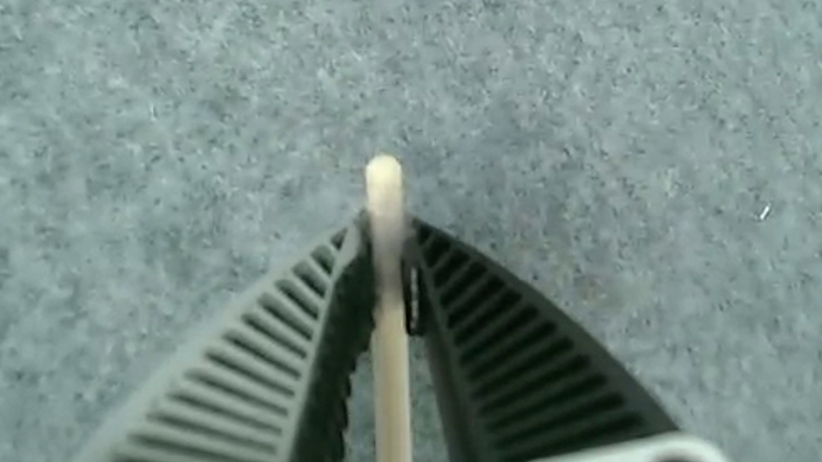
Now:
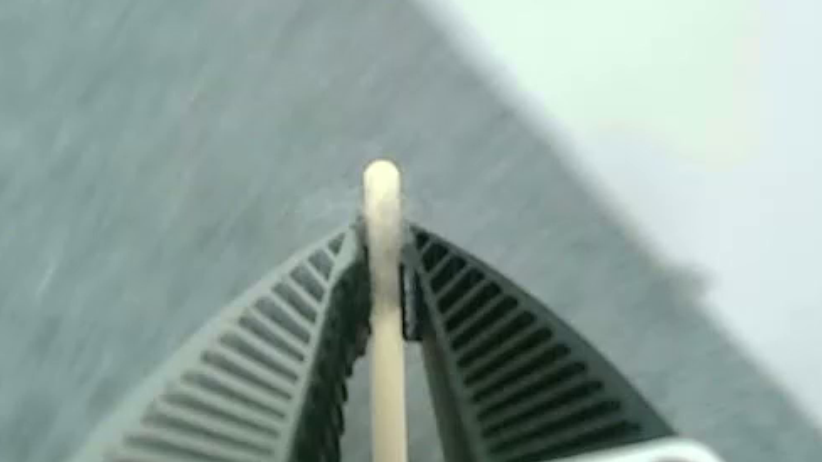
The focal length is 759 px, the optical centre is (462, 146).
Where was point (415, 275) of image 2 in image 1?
on the gripper
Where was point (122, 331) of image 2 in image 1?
[329, 116]
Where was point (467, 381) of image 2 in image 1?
on the gripper
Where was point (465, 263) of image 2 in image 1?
on the gripper
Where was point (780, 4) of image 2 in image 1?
out of view
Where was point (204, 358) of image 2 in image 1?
on the gripper
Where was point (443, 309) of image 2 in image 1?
on the gripper
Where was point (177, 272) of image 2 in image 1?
[400, 44]
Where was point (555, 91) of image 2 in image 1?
out of view
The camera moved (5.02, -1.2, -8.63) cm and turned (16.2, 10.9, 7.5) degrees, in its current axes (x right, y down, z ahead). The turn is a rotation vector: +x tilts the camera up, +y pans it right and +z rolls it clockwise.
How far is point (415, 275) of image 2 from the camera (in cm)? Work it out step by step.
In image 1: it moves with the camera, so can't triangulate
Depth by eye ≈ 11.9 cm
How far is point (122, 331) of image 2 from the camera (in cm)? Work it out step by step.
In image 1: (329, 116)
Lens distortion: small
With the camera's turn undone = (329, 116) rotated by (-16.2, -10.9, -7.5) degrees = (177, 369)
Parallax in x = 177 - 122 = 55 px
Pixels from centre = 177 - 462 = -285 px
Depth = (focal length × move right - pixels from centre × move ahead) / parallax = (759 × 5.02 - (-285) × (-8.63)) / 55 = (3810.18 - 2459.55) / 55 = 1350.63 / 55 = 24.6 cm
